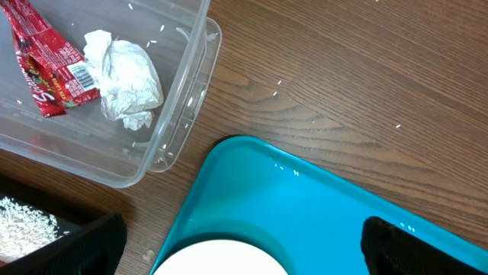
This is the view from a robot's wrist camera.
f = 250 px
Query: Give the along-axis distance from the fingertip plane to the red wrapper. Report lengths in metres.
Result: 0.176 m from the fingertips.
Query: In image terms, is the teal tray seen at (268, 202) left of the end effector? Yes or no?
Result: No.
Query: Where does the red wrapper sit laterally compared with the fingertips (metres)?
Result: 0.188 m to the left, approximately.
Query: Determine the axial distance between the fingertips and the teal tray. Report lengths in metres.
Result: The teal tray is 0.170 m ahead.
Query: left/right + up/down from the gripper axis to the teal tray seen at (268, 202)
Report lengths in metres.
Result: It's 0.030 m to the right and 0.133 m down in the gripper's frame.
